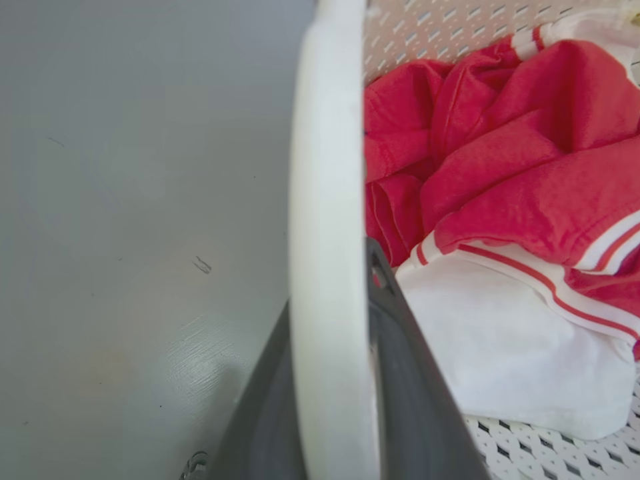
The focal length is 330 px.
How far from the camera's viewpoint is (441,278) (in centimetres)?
14.9

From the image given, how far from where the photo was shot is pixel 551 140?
0.415 feet

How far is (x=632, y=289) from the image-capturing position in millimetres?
136

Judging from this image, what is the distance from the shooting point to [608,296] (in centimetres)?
13.6

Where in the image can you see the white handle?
[323, 166]

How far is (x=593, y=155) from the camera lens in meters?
0.12

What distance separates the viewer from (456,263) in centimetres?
14.6

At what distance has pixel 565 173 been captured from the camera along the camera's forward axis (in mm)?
118

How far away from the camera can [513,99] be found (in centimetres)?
13.5
